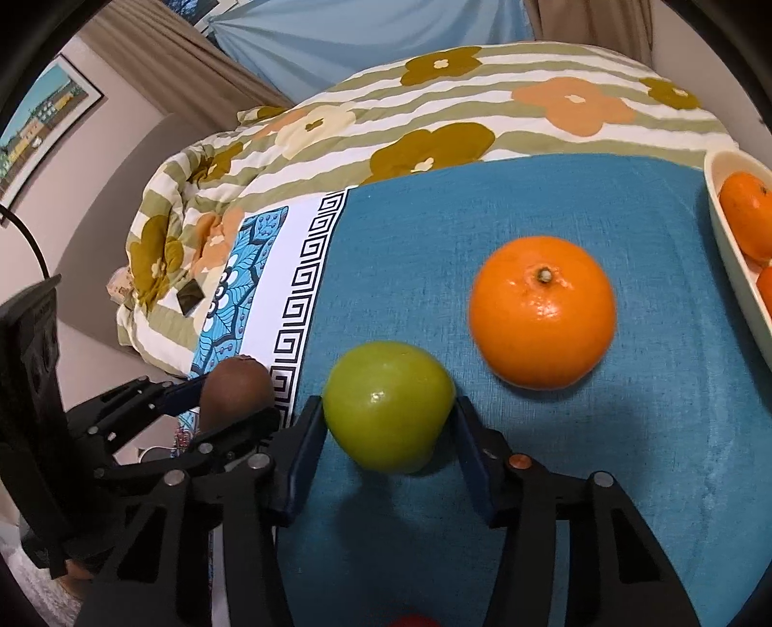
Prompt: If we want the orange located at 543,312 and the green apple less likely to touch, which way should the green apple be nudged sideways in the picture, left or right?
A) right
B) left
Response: B

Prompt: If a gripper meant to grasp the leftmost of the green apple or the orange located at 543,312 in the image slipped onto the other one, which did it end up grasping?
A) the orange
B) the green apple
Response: A

